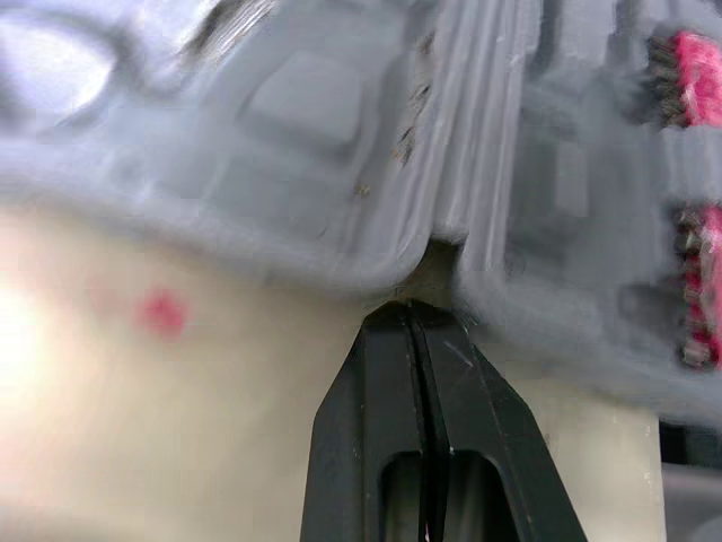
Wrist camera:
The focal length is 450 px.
1. What is the distance between the camera and the surface at (x=190, y=177)? Roughly is fine.
3 in.
2. What is the distance between the camera and the surface at (x=47, y=496)? Roughly is fine.
3 in.
3. What is the distance between the camera and the surface at (x=320, y=228)? Roughly is fine.
4 in.
